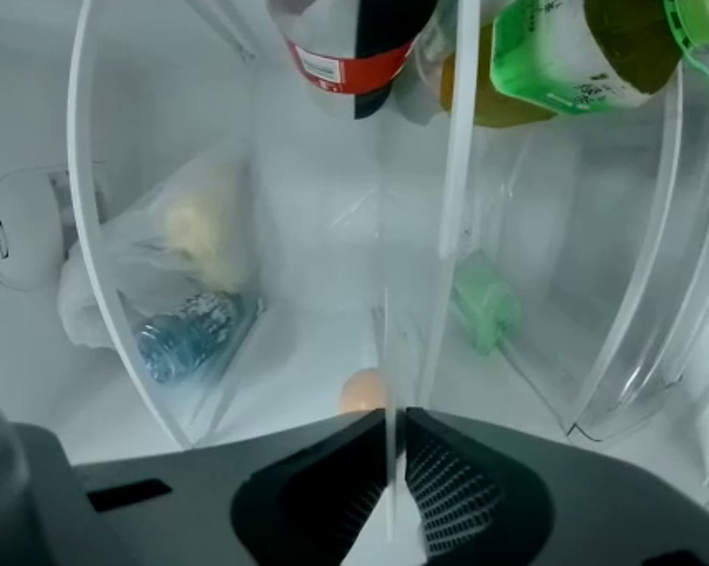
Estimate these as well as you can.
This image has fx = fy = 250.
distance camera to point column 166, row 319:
227 mm
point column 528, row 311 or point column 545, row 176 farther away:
point column 528, row 311
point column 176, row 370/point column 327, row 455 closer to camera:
point column 327, row 455
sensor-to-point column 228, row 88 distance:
306 mm
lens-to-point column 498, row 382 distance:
257 mm
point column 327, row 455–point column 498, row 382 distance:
270 mm
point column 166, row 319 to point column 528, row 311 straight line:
519 mm
